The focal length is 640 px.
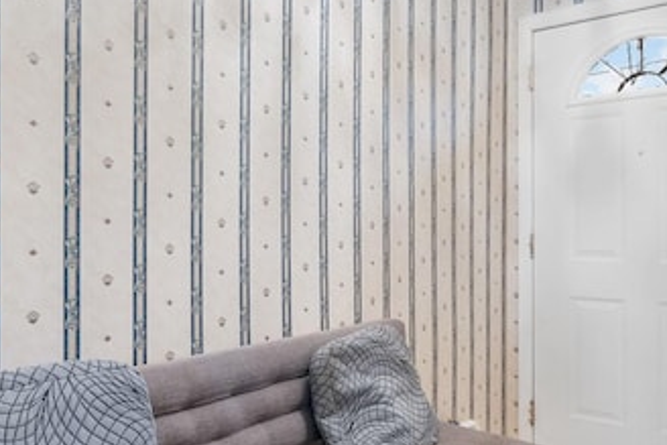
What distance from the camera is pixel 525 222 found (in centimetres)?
336

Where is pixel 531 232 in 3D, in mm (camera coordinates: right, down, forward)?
(985, 52, 3348)

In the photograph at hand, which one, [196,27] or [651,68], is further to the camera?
[651,68]

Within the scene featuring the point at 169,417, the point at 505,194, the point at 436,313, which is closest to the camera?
the point at 169,417

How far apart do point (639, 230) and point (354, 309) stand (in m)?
1.49

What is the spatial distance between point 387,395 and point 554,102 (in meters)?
1.94

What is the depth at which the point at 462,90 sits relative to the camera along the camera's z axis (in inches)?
120

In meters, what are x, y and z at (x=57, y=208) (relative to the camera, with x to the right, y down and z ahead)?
(-0.65, -0.03, 1.46)

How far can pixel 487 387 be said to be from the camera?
10.5ft

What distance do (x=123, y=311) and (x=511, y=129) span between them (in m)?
2.41

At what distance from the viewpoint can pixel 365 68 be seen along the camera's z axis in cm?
244

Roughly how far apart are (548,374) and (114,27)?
8.74 ft

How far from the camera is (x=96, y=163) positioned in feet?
5.08

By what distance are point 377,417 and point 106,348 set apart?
2.71 feet

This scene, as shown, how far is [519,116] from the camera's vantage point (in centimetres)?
338

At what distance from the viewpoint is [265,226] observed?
6.66 ft

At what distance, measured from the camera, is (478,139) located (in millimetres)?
3162

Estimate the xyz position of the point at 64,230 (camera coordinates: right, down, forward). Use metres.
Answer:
(-0.64, 0.02, 1.48)

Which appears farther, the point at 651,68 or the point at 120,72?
the point at 651,68

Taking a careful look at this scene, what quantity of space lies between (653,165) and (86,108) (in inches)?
98.5

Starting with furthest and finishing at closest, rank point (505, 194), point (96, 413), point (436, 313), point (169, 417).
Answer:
point (505, 194)
point (436, 313)
point (169, 417)
point (96, 413)

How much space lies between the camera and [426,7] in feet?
9.13
